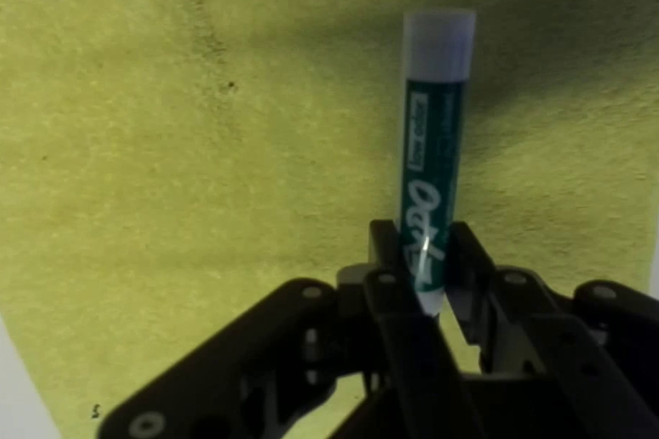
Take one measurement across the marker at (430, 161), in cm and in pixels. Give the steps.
Physical size ~ 1.6 cm
Edge pixels: (402, 159), (459, 164)
Size in pixels = sqrt((459 - 402)**2 + (164 - 159)**2) = 57 px
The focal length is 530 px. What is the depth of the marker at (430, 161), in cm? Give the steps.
Depth = focal length * physical size / size in pixels = 530 * 1.6 / 57 = 14.9 cm
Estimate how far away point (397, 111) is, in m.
0.201
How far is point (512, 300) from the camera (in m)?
0.119
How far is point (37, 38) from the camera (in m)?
0.206
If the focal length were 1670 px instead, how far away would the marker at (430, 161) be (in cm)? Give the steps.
Depth = focal length * physical size / size in pixels = 1670 * 1.6 / 57 = 46.9 cm
